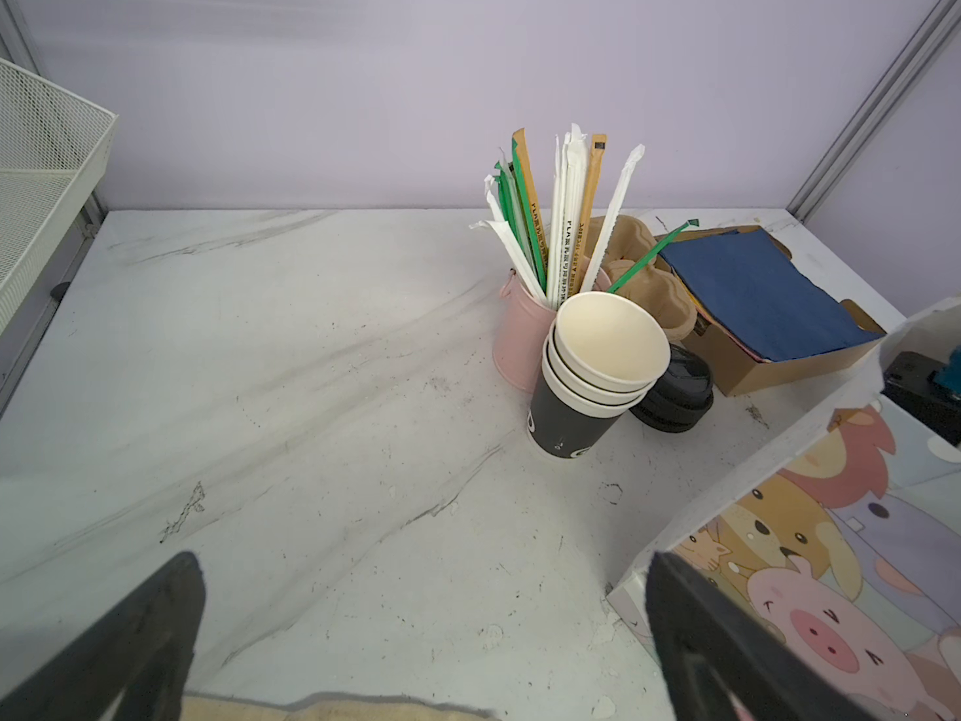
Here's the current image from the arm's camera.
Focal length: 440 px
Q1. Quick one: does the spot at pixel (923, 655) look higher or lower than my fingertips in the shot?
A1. lower

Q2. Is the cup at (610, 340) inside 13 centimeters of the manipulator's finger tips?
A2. no

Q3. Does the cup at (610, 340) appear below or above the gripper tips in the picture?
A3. above

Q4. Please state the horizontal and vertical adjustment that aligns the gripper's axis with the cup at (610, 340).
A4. right 14.6 centimeters, then down 8.4 centimeters

